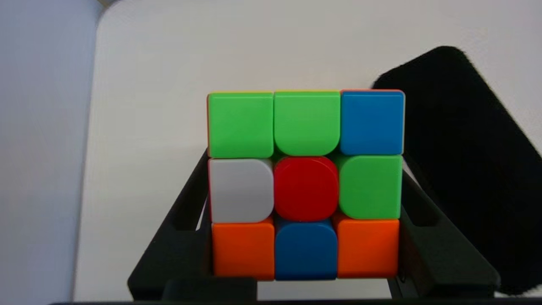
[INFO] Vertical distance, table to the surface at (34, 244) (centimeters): 3.2
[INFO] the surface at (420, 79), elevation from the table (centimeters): 3.3
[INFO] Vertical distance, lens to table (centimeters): 18.7
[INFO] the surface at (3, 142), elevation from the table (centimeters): 5.8
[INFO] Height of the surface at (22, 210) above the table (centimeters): 4.3
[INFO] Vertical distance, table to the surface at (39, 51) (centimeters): 4.6
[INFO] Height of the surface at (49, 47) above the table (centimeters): 4.0
